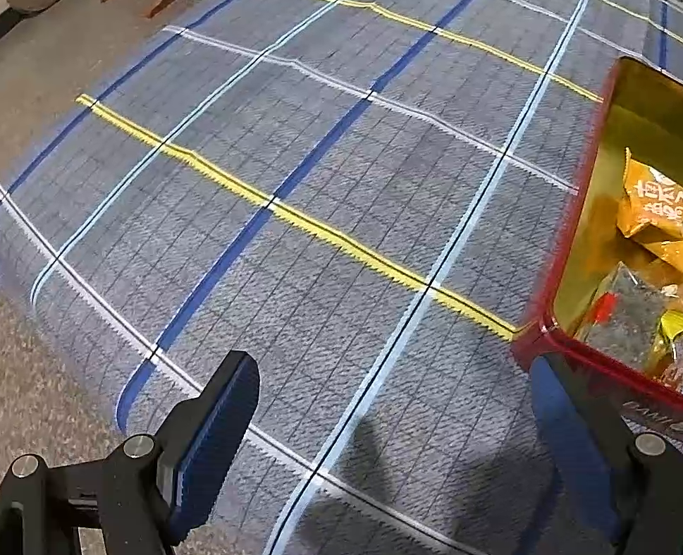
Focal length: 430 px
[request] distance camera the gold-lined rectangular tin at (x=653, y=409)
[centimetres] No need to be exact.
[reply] 16 centimetres
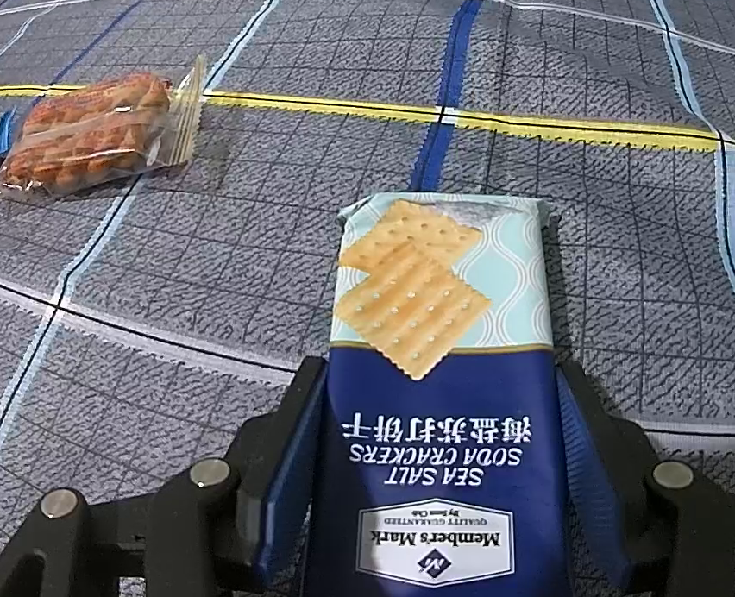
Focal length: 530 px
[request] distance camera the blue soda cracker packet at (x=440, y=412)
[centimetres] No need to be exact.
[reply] 11 centimetres
